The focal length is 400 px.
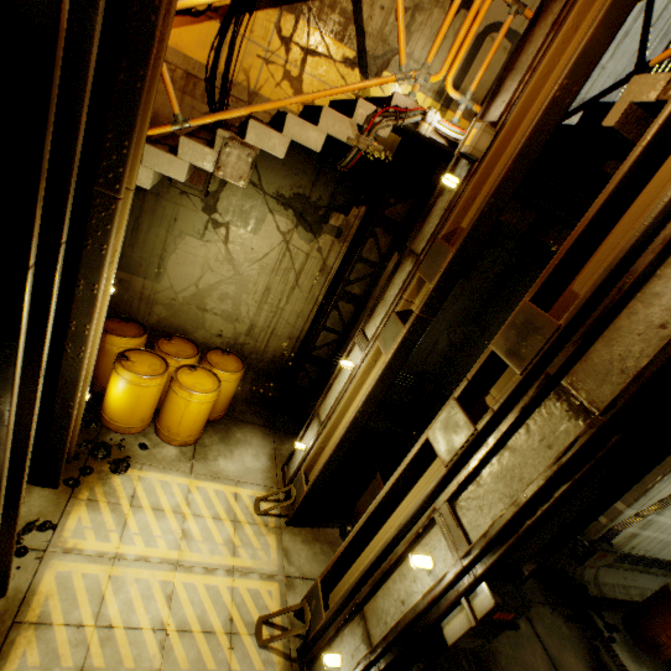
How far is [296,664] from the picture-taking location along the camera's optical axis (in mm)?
4634

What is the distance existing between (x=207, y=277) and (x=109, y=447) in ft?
10.9

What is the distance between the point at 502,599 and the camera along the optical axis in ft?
9.50

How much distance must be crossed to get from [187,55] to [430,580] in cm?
718

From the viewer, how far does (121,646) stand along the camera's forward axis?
13.1 feet

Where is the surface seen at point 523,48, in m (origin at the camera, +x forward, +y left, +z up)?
(4.54, -2.05, 3.16)

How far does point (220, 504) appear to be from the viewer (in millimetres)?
5979

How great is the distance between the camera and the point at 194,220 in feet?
22.4

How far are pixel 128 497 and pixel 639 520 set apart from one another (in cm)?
902

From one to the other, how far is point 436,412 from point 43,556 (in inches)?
311

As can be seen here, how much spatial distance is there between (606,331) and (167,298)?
6891 millimetres

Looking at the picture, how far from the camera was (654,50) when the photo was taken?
6937 mm

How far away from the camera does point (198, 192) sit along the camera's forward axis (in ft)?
21.1

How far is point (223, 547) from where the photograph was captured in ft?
17.8

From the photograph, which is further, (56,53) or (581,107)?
(581,107)

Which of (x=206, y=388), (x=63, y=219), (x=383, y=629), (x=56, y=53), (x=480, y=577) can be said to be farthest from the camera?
(x=206, y=388)

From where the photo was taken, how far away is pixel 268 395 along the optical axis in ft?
28.7

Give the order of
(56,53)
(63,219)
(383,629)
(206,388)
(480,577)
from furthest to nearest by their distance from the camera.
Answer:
1. (206,388)
2. (383,629)
3. (480,577)
4. (63,219)
5. (56,53)

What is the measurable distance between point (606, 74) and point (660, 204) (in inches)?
244

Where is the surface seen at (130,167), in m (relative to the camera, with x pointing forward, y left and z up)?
(3.78, 2.00, 1.63)

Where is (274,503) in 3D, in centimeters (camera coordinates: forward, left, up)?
(646, 103, -278)

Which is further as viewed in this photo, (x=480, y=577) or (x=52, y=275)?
(x=480, y=577)
